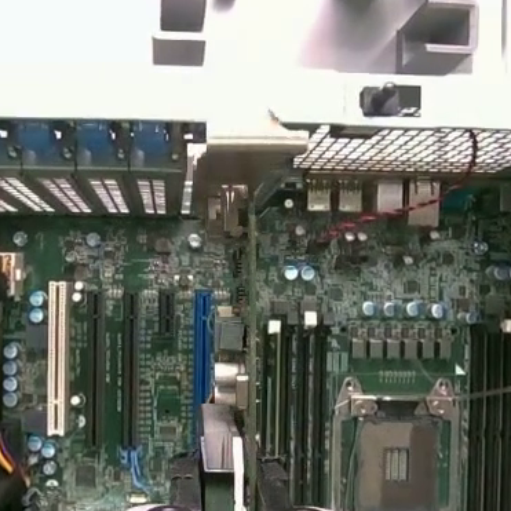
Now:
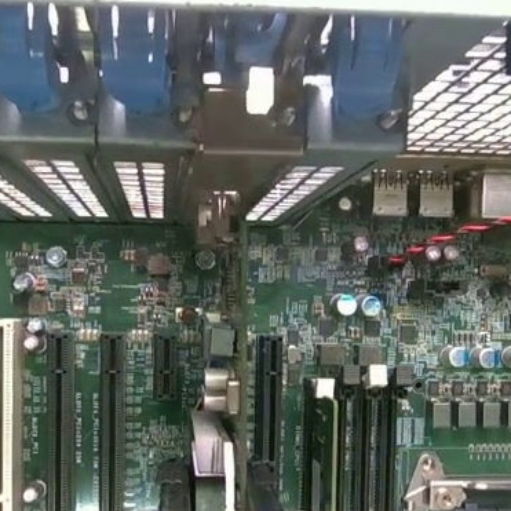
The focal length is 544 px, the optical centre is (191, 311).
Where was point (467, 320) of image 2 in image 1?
[377, 284]
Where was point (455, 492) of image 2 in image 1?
[369, 403]
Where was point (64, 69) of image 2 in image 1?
[113, 133]
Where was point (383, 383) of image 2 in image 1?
[314, 324]
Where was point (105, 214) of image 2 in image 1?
[127, 210]
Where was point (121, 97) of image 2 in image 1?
[142, 146]
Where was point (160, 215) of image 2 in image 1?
[163, 211]
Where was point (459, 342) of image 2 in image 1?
[372, 299]
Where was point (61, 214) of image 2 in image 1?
[98, 211]
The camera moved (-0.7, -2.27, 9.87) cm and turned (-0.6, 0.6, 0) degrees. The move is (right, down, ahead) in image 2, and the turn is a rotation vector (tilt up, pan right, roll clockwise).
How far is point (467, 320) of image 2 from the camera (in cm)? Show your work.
In image 1: (377, 284)
Lens distortion: small
Without the rotation = (377, 284) rotated by (0.6, -0.6, 0) degrees = (371, 278)
Disparity in x = 371 - 467 = -96 px
Pixels from centre = 371 - 191 = 180 px
Depth = (focal length * move right - pixels from centre * move ahead) / disparity = (544 * (-0.7) - 180 * 9.87) / (-96) = (-380.8 - 1776.6) / (-96) = -2157.4 / (-96) = 22.5 cm
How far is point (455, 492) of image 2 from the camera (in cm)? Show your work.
In image 1: (369, 403)
Lens distortion: small
Without the rotation = (369, 403) rotated by (0.6, -0.6, 0) degrees = (362, 397)
Disparity in y = 397 - 492 = -95 px
Pixels from centre = 397 - 311 = 86 px
Depth = (focal length * move down - pixels from centre * move ahead) / disparity = (544 * (-2.27) - 86 * 9.87) / (-95) = (-1234.88 - 848.82) / (-95) = -2083.7 / (-95) = 21.9 cm
